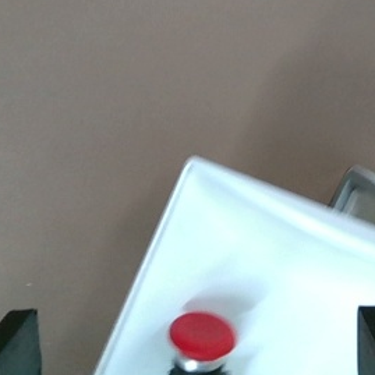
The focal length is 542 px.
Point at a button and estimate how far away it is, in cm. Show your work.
Location: (201, 338)
Opposite edges: (169, 338), (236, 338)
Size in the image = 236 − 169 = 67 px
Physical size ≈ 3.7 cm
Depth = focal length × physical size / size in the image = 542 × 3.7 / 67 = 29.9 cm
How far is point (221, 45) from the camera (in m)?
0.438
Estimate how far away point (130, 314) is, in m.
0.308
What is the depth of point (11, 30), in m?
0.417
